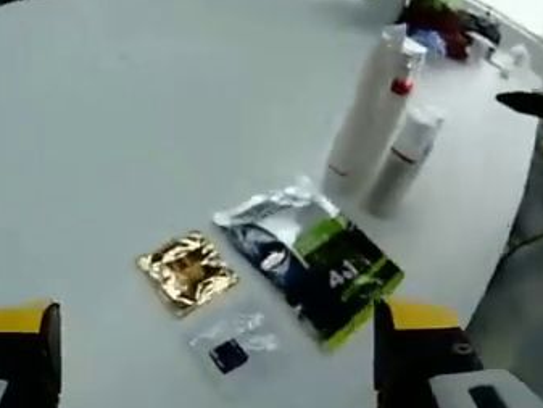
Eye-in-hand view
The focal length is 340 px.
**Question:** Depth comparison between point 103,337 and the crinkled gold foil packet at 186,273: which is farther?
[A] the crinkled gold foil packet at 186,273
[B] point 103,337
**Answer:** A

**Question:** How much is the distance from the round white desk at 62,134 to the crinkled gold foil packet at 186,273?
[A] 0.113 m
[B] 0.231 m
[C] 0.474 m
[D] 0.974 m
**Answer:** B

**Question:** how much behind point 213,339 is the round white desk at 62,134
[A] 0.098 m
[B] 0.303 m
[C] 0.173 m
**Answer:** A

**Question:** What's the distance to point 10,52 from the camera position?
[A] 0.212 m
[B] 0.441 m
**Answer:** B

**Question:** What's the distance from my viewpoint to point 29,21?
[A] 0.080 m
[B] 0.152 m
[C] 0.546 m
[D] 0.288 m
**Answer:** C

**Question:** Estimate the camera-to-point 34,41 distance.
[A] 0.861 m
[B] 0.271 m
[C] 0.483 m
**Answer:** C

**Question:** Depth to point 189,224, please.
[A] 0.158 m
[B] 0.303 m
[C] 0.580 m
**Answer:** B

